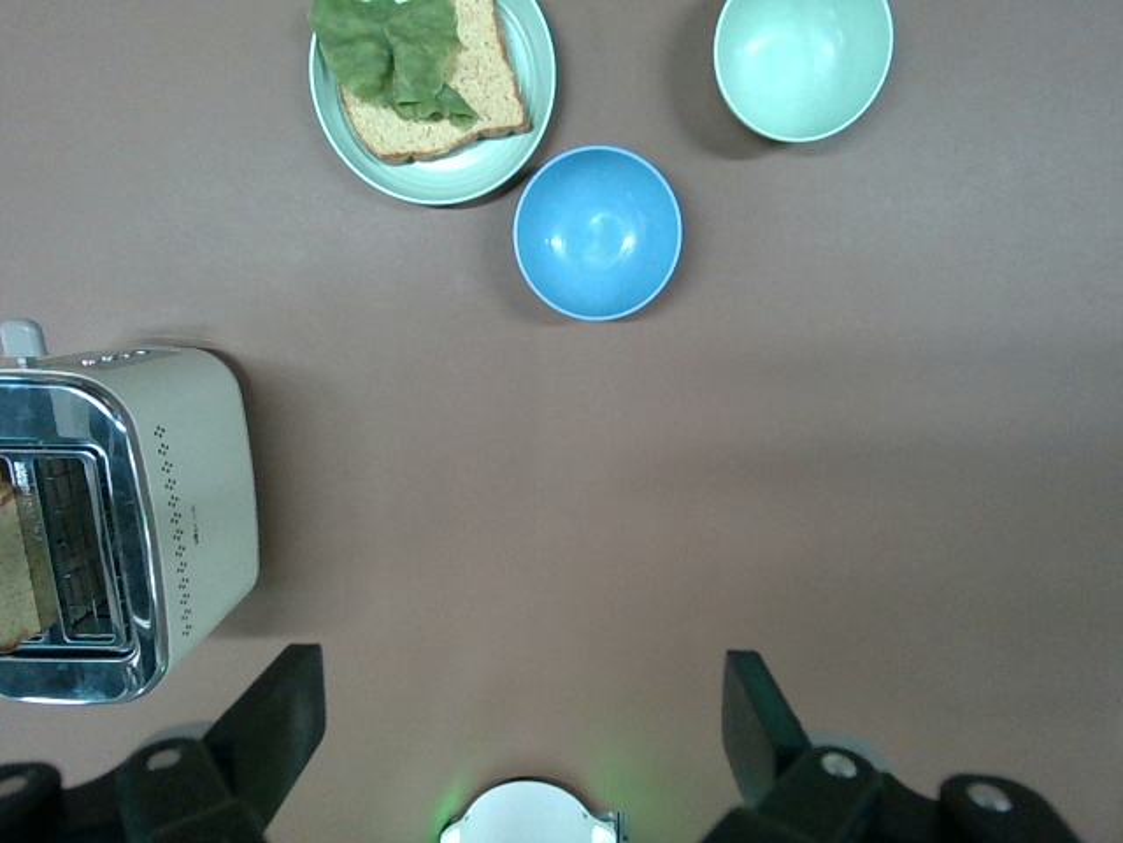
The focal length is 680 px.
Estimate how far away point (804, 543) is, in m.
0.66
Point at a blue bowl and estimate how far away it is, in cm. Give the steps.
Location: (599, 218)
Edge pixels: (598, 146), (598, 320)
Apparent size = 320 - 146 = 174 px
Real size ≈ 13.6 cm
Distance = focal length · real size / apparent size = 680 · 13.6 / 174 = 53.1 cm
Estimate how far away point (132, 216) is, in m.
0.59
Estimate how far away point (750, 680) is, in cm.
13.3
